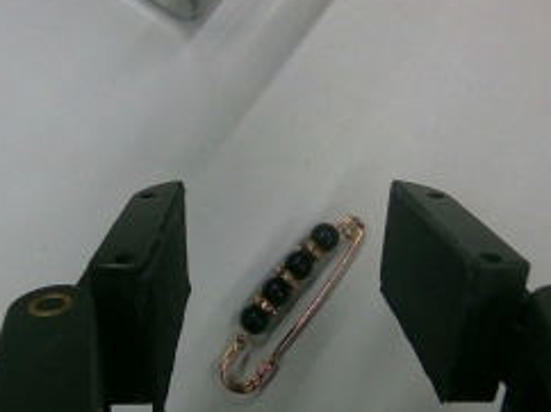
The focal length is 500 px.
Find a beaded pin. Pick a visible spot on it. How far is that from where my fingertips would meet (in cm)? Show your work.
Where the fingertips would meet: pixel (274, 222), depth ≈ 10.8 cm
Beaded pin: pixel (303, 260), depth ≈ 12.9 cm
Ahead = object depth - fingertip depth = 12.9 - 10.8 = 2.1 cm
Right of the fingertips ≈ 0.9 cm
Down from the fingertips ≈ 0.9 cm
Total distance = √(ahead² + right² + down²) = √(2.1² + 0.9² + 0.9²) = 2.5 cm
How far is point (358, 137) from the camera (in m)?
0.137
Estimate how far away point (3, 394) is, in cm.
5.7
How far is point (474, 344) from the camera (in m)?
0.080
